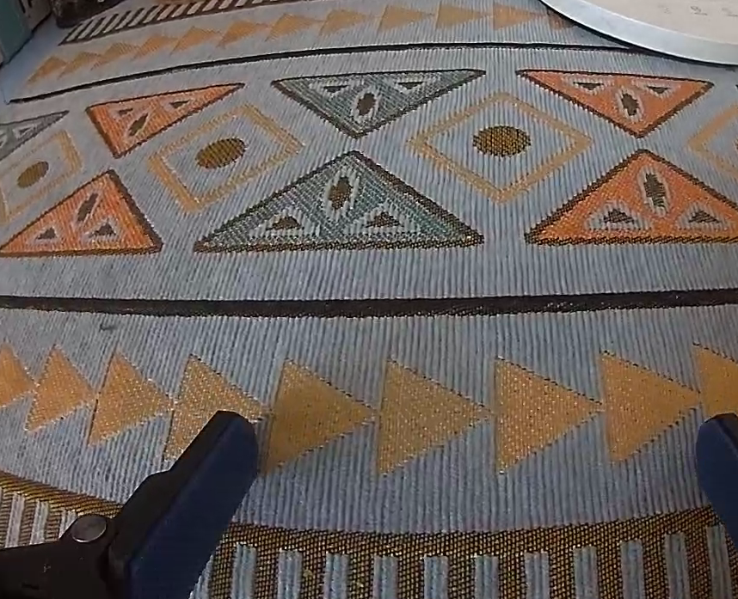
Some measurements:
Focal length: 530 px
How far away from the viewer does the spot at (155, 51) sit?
24.0 centimeters

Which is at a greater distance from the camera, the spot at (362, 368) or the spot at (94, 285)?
the spot at (94, 285)

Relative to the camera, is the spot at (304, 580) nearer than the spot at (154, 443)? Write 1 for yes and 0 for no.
1

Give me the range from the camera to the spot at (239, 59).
22.1 centimeters

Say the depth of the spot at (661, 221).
14.2 centimeters

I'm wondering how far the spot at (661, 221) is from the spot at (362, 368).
9.9 centimeters

